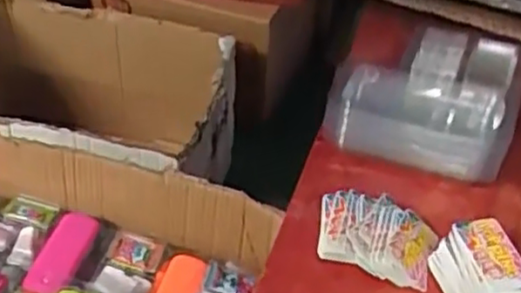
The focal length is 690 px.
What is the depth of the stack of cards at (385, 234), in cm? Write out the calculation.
Opposite edges: (320, 203), (437, 245)
Actual size ≈ 8.2 cm
Size in pixels = √((437 - 320)² + (245 - 203)²) = 124 px
Depth = focal length · actual size / size in pixels = 690 · 8.2 / 124 = 45.6 cm
